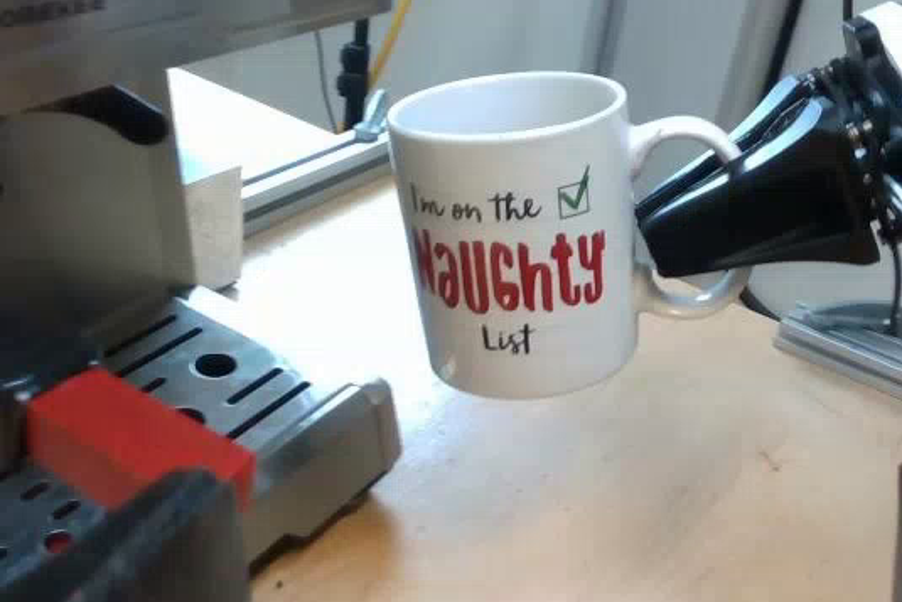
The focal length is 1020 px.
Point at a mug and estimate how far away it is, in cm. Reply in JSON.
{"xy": [515, 241], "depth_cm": 32.3}
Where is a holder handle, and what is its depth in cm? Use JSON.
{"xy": [139, 444], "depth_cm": 21.2}
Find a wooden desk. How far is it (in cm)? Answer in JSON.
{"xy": [675, 553], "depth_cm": 49.1}
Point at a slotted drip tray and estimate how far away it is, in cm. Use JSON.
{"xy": [253, 385], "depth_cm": 45.5}
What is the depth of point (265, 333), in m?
0.492
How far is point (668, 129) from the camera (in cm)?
34.3
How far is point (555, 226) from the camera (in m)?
0.323
